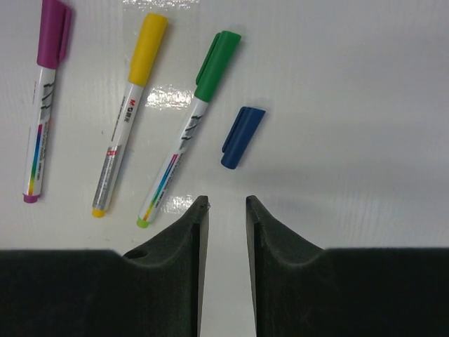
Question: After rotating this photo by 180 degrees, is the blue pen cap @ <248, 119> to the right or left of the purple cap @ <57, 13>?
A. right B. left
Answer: B

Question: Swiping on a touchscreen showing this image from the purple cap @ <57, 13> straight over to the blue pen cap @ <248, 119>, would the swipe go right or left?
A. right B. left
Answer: A

